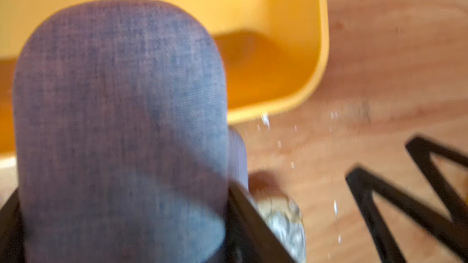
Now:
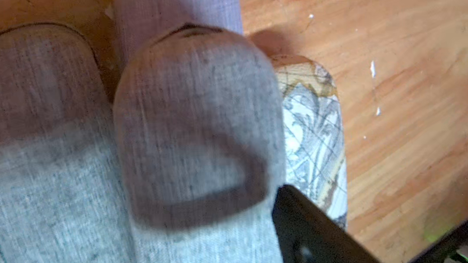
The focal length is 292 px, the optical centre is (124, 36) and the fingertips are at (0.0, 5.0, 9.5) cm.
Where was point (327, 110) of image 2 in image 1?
[294, 231]
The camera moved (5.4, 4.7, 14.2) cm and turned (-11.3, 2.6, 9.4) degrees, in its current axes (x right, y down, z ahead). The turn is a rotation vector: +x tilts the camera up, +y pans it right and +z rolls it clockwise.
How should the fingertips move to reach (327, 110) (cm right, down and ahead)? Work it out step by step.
Match in image 1: (294, 231)
Lens distortion: small
With the camera's turn undone = (294, 231) rotated by (11.3, -2.6, -9.4) degrees = (284, 128)
Parallax in x = 284 - 327 = -43 px
Pixels from centre = 284 - 124 = 160 px
Depth = (focal length * move right - pixels from centre * move ahead) / parallax = (292 * 5.4 - 160 * 14.2) / (-43) = (1576.8 - 2272) / (-43) = -695.2 / (-43) = 16.2 cm
Right of the camera ~ 11.2 cm
Down from the camera ~ 3.8 cm
Offset = (right, down, depth) - fingertips = (11.2, 3.8, 16.2) - (0.0, 5.0, 9.5) = (11.2, -1.2, 6.7) cm
Is that point where the fingertips would close? no
